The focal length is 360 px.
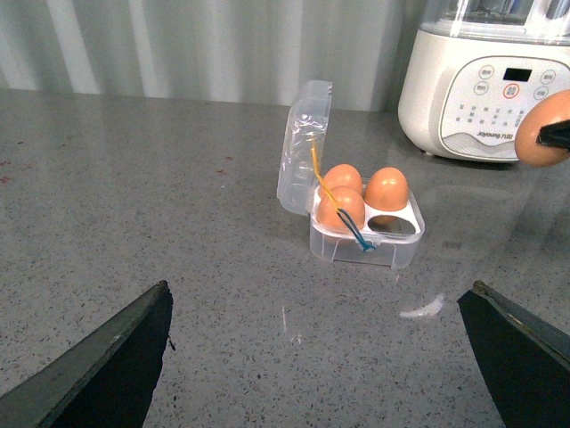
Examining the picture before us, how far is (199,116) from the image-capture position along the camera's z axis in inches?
26.68

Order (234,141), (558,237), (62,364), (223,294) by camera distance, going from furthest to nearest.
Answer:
1. (234,141)
2. (558,237)
3. (223,294)
4. (62,364)

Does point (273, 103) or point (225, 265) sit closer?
point (225, 265)

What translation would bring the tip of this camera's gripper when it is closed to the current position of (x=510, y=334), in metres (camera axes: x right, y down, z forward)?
(0.044, 0.005, -0.020)

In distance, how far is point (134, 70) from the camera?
738mm

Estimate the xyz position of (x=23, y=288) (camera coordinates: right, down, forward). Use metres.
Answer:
(-0.208, 0.055, 0.280)

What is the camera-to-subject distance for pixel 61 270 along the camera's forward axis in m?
0.299

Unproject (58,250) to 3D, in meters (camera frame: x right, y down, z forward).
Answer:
(-0.206, 0.028, 0.321)

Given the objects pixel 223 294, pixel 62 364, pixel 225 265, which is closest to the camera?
pixel 62 364

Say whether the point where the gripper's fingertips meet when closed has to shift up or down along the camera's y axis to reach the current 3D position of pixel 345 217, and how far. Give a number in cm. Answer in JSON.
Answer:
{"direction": "up", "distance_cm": 2.3}

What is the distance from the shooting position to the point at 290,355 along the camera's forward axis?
241 millimetres

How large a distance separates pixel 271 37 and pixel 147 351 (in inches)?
28.52

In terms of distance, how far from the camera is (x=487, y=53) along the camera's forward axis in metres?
0.442

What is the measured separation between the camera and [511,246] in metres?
0.364

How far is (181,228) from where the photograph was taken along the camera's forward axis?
35.9cm

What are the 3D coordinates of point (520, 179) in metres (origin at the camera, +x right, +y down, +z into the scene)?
(0.336, -0.056, 0.501)

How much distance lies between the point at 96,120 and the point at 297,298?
0.539 m

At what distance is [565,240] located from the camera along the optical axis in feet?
1.243

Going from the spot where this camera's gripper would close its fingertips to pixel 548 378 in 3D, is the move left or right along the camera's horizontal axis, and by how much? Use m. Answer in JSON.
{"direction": "right", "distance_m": 0.046}

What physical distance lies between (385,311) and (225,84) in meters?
0.623

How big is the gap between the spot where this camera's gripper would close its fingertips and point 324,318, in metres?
0.178

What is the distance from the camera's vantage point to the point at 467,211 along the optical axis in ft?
1.376

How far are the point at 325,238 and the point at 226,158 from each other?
256 millimetres

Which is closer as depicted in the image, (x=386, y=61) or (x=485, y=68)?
(x=485, y=68)

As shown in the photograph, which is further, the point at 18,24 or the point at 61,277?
the point at 18,24

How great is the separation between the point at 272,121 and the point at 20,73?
22.07 inches

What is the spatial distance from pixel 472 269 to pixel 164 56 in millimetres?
689
